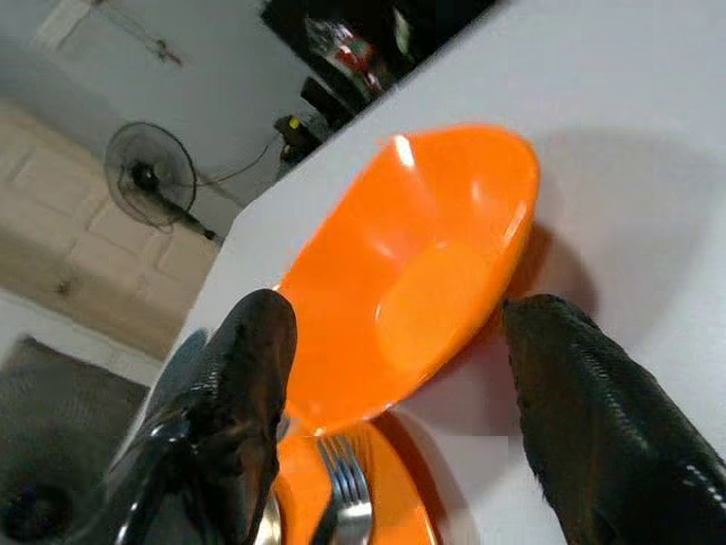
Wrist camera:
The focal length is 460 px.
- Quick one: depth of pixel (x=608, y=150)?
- 9.8 inches
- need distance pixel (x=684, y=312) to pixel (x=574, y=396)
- 5.5 inches
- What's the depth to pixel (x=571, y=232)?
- 9.5 inches
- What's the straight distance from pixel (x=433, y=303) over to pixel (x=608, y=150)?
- 5.1 inches
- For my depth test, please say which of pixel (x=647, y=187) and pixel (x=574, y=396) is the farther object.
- Pixel (x=647, y=187)
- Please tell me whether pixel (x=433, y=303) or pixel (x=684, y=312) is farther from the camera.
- Pixel (x=433, y=303)
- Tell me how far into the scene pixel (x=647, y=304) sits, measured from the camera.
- 7.4 inches
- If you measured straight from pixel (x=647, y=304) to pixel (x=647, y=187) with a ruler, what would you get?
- 2.5 inches
